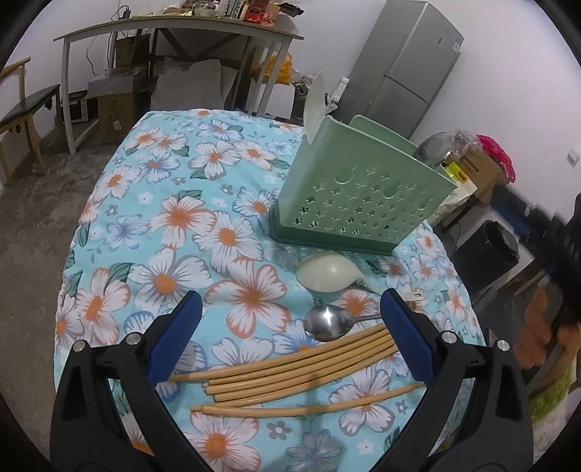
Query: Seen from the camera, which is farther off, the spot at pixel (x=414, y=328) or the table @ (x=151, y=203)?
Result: The table @ (x=151, y=203)
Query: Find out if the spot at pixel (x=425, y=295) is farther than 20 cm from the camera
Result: Yes
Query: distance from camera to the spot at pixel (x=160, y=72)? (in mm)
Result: Around 856 mm
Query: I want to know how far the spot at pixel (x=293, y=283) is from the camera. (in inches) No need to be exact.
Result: Around 8 in
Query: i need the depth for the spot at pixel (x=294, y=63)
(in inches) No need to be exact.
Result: Around 66 in
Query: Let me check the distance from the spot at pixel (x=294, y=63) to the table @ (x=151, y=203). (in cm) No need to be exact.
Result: Around 217 cm
